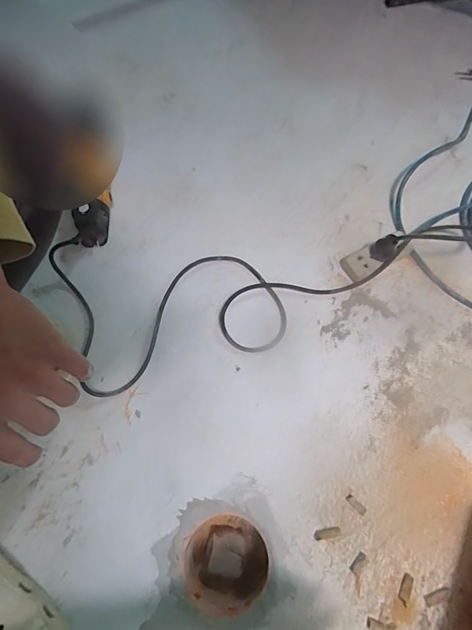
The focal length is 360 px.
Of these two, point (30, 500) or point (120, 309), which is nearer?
point (30, 500)

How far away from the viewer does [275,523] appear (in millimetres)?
444

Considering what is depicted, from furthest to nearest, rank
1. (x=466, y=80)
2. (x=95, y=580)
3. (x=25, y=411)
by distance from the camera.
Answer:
(x=466, y=80), (x=95, y=580), (x=25, y=411)

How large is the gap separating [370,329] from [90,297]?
1.463 ft

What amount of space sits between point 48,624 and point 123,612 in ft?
0.25

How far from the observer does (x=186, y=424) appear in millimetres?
503

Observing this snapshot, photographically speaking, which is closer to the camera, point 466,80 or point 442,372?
point 442,372

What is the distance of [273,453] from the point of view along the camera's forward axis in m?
0.48

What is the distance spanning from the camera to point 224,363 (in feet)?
1.75

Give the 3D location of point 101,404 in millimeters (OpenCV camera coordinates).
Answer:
(-191, 127, 511)

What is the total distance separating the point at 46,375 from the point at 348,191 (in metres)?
0.61

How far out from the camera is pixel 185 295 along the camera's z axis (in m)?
0.57

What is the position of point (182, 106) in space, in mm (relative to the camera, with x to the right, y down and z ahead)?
(-115, -448, 772)

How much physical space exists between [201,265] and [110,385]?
23.6 centimetres

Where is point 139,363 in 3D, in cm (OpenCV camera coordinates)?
(-14.5, 7.4, 53.9)

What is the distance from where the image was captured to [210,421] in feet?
1.66

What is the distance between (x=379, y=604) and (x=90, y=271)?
60.7 centimetres

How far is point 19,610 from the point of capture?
38.2cm

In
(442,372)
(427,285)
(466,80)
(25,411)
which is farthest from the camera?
(466,80)

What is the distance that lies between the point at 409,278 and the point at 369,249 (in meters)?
0.08

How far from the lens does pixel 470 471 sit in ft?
1.52

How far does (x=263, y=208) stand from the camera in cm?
67.4

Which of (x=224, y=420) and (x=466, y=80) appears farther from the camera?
(x=466, y=80)
